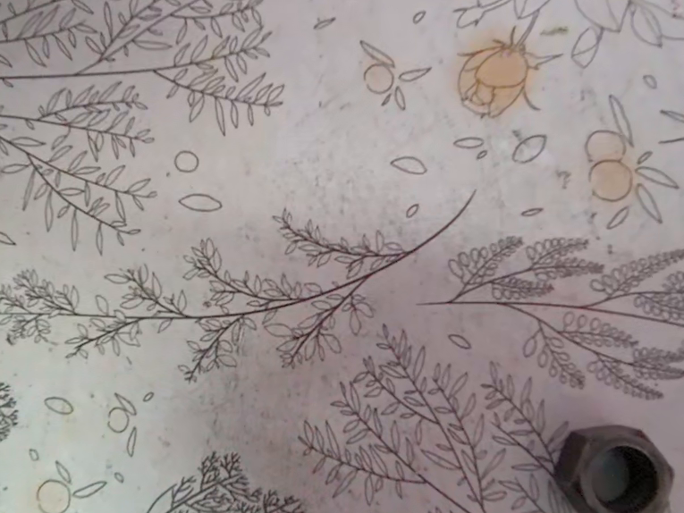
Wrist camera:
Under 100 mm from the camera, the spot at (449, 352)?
no
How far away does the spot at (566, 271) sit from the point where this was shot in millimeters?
165 mm
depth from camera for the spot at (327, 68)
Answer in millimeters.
168 mm
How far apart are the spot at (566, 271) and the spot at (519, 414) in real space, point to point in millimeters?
36 mm
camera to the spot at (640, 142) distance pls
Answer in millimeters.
171 mm
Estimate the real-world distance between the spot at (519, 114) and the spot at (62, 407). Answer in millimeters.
140 mm
